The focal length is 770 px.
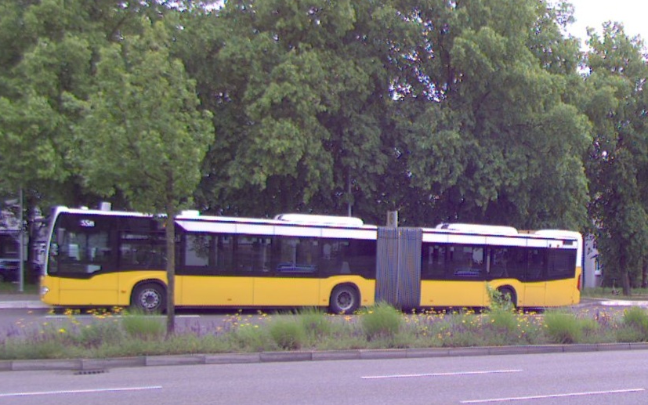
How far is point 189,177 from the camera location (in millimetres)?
15525

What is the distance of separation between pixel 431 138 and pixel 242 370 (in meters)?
17.3

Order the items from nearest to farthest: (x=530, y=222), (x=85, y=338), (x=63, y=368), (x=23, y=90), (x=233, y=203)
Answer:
1. (x=63, y=368)
2. (x=85, y=338)
3. (x=23, y=90)
4. (x=233, y=203)
5. (x=530, y=222)

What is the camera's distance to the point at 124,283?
76.6 ft

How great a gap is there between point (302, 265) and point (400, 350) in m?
9.63

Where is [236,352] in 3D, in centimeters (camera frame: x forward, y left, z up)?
(1465, 158, -266)

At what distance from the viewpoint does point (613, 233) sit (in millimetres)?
41751

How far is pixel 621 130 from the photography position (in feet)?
134

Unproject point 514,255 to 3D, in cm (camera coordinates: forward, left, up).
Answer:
(2982, -751, -197)

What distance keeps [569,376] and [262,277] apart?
14.3 m

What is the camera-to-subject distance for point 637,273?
6371 cm

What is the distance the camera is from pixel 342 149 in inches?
1192

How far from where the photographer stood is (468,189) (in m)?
31.2

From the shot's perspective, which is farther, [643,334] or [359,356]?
[643,334]

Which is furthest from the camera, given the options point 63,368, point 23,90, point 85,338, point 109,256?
point 23,90

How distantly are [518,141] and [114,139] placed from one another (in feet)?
62.5

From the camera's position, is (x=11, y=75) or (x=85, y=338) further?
(x=11, y=75)

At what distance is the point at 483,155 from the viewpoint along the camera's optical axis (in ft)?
97.0

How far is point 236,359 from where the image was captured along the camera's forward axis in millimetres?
14323

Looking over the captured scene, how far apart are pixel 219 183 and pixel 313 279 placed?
662 centimetres

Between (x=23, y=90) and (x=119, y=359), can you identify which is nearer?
(x=119, y=359)

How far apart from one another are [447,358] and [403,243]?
11.9 meters

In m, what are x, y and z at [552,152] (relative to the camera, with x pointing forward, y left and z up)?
(29.57, -8.91, 1.96)
